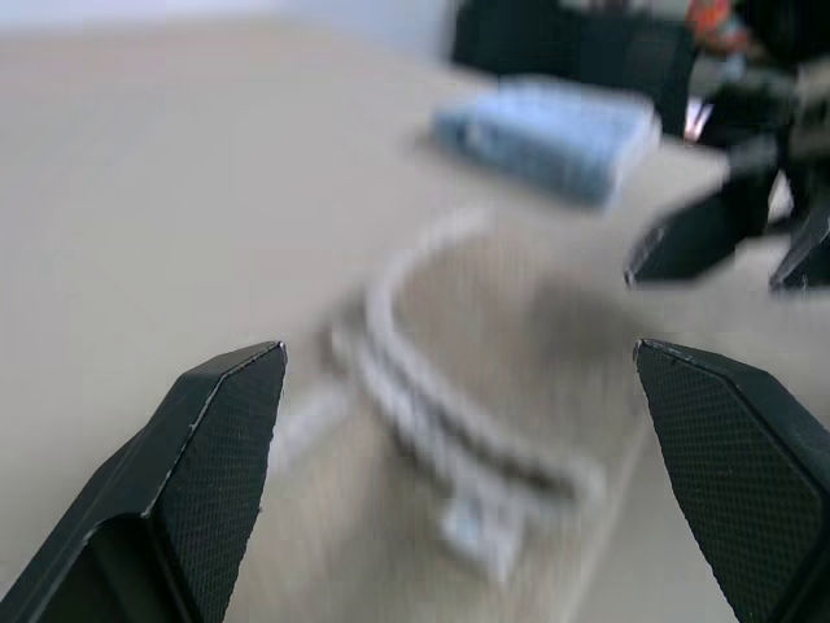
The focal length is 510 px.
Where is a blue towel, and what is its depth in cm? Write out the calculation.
Location: (575, 139)
Endpoints: (436, 115), (643, 155)
Size in the image = √((643 - 436)² + (155 - 115)²) = 211 px
True size ≈ 16.5 cm
Depth = focal length · true size / size in the image = 510 · 16.5 / 211 = 39.9 cm
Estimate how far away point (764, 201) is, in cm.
19.3
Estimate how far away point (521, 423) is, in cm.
19.4
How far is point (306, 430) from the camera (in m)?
0.18
